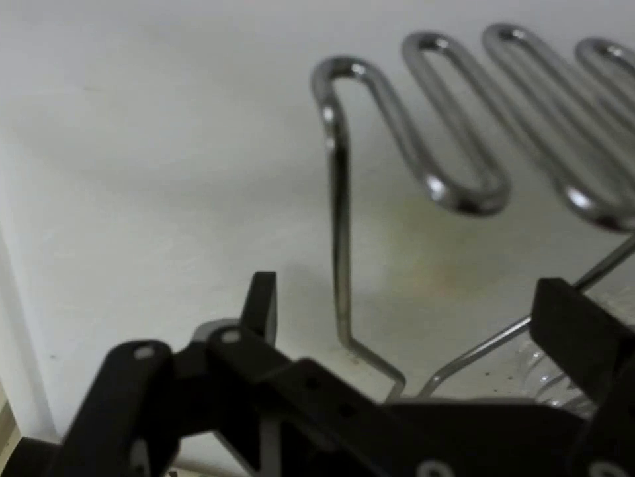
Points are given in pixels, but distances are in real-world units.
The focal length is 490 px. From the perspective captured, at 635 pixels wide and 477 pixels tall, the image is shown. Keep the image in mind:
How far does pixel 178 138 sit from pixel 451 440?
0.106 meters

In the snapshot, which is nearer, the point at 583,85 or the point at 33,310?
the point at 583,85

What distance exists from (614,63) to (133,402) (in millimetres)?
136

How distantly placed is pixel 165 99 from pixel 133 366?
0.072 metres

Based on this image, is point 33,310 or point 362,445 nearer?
point 362,445

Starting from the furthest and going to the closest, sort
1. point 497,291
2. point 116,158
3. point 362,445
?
point 497,291
point 116,158
point 362,445

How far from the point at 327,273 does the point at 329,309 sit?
19 mm

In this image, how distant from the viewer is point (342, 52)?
123 mm

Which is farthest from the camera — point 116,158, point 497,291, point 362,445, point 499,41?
point 497,291

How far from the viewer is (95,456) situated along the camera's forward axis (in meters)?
0.079

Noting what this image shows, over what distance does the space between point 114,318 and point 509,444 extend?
0.530 ft

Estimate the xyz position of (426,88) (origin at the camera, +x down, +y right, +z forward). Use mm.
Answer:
(-39, 29, 128)

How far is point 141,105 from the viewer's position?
0.134 meters

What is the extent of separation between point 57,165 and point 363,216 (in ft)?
0.317

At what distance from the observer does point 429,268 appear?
0.565ft

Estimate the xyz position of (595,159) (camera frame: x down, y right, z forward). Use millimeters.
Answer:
(-23, 80, 141)

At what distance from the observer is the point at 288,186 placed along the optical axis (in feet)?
0.493

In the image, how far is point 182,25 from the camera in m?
0.119

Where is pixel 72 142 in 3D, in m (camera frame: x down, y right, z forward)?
(-0.029, -0.073, 0.143)

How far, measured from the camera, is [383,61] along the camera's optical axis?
124mm

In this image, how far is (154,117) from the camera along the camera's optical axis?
0.136m

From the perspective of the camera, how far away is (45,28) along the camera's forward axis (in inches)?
4.78

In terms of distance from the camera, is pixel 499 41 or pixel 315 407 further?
pixel 499 41
